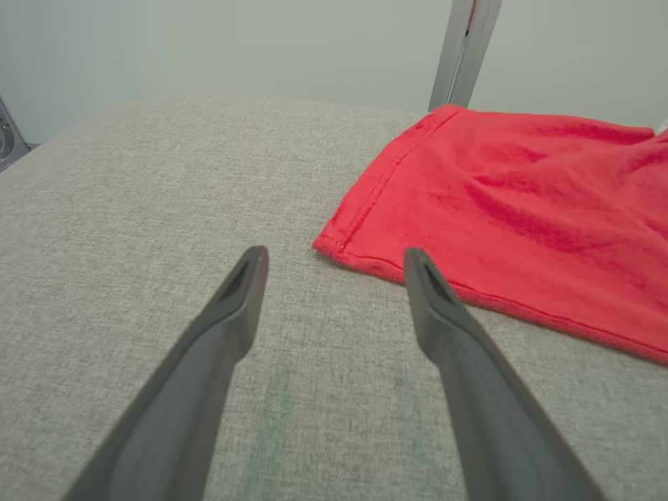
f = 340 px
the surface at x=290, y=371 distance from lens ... 5.6 inches
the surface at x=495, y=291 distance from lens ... 6.7 inches
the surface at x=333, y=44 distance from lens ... 23.1 inches
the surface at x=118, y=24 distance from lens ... 23.5 inches
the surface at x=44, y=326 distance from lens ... 5.9 inches
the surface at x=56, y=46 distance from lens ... 24.9 inches
